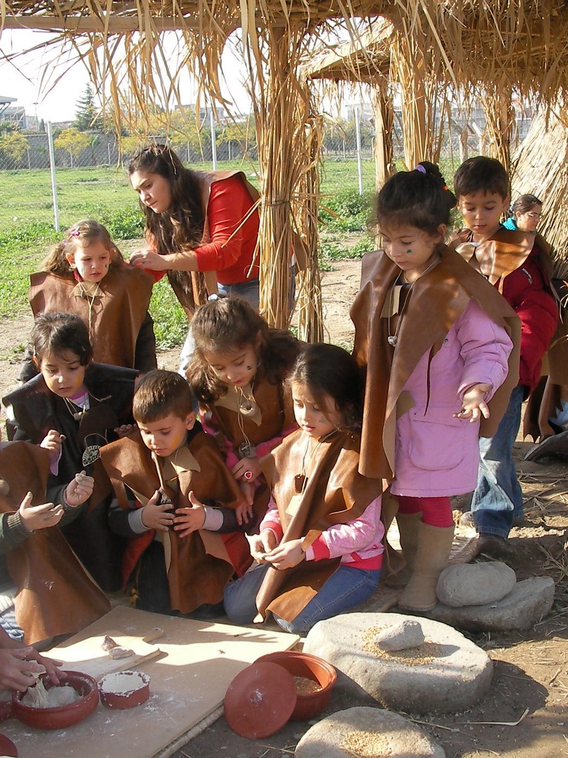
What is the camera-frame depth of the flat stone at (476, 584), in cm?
328.1
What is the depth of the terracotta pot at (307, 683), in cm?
279.5
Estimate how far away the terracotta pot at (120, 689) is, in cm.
275.0
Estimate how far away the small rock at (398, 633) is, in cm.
288.3
